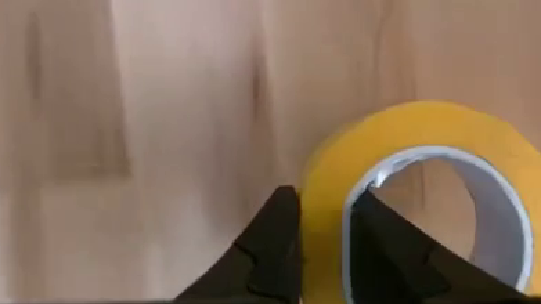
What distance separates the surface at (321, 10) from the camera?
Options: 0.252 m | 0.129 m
0.129 m
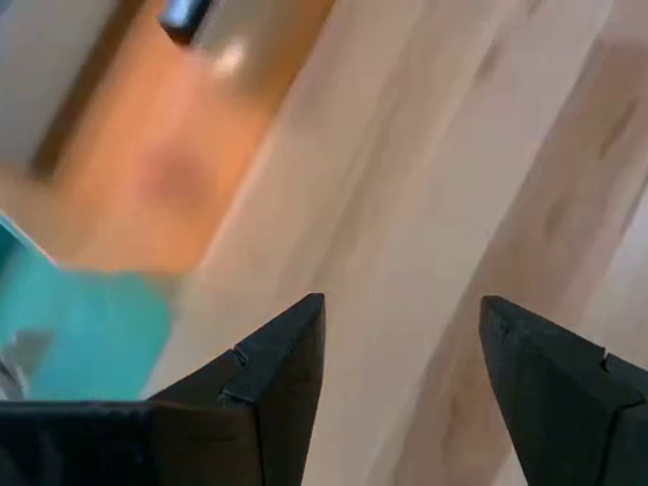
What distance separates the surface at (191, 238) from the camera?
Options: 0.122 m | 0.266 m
0.266 m
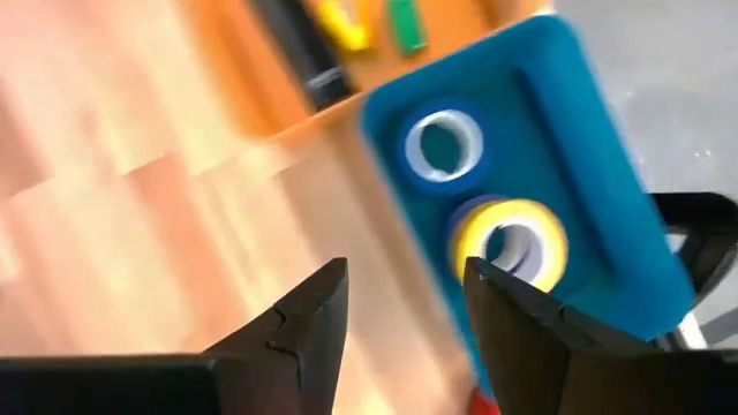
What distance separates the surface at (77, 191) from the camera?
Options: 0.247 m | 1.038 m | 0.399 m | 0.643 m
0.247 m
